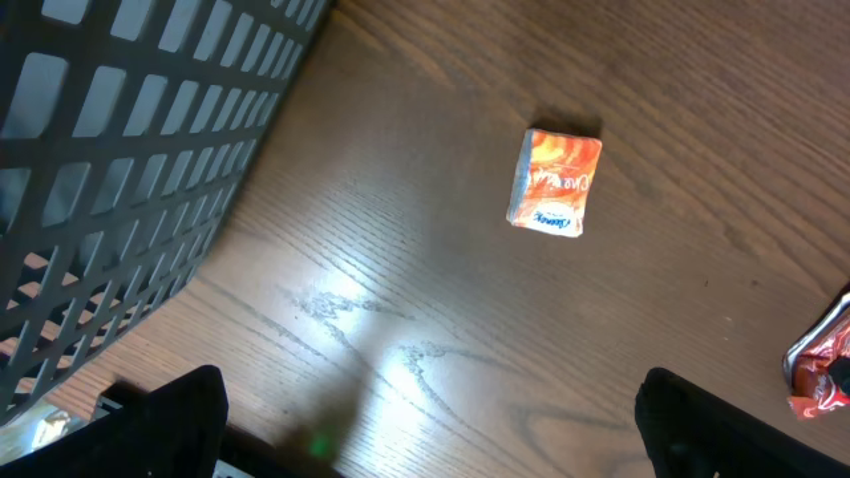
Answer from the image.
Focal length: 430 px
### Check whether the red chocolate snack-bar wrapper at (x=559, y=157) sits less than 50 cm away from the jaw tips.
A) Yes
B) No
A

